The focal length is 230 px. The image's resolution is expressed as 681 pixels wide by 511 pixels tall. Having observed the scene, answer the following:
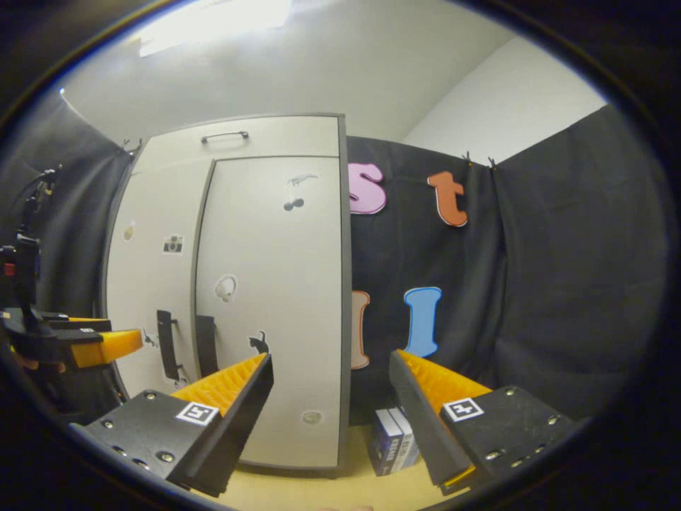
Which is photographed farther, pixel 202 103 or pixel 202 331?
pixel 202 103

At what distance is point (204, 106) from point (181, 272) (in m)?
2.098

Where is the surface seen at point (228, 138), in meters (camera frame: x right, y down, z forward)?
(-0.248, -0.304, 0.411)

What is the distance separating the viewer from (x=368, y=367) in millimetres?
693

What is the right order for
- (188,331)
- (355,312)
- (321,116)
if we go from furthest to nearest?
1. (355,312)
2. (321,116)
3. (188,331)

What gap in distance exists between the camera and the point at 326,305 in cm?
35.8

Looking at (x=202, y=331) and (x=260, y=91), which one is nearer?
(x=202, y=331)

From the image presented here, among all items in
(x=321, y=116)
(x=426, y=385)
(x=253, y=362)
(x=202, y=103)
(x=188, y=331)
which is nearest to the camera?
(x=426, y=385)

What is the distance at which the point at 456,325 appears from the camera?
0.752 meters

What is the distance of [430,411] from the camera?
0.236 feet

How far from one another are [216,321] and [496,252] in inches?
39.08

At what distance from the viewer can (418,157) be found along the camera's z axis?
2.828 ft

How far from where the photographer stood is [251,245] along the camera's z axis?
14.20 inches

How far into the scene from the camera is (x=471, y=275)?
0.788 m

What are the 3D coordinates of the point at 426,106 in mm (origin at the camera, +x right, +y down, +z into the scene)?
(826, -1570, 1600)

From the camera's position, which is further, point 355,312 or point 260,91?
point 260,91

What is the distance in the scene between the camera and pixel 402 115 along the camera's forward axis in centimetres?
176.9

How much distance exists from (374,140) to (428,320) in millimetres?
837

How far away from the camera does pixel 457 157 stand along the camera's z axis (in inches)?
35.70

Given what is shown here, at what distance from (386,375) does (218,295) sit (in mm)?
654

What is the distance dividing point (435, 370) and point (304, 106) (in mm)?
2235

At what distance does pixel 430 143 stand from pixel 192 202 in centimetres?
192.7

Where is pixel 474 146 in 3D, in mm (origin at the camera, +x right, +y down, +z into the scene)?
(871, -790, 1128)
